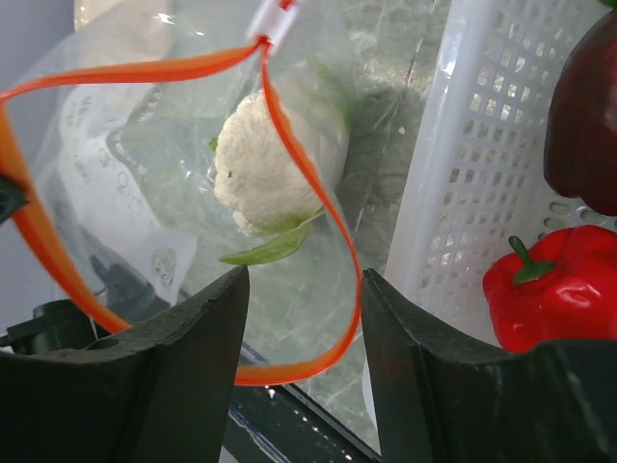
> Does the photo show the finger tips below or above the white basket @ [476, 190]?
below
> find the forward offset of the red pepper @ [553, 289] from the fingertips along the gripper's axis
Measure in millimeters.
~6 mm
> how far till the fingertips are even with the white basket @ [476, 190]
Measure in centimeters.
~5.1 cm
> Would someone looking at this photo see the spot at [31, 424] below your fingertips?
yes
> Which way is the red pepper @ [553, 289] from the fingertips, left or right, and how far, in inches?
right 4.4 in
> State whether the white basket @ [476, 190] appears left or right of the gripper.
right
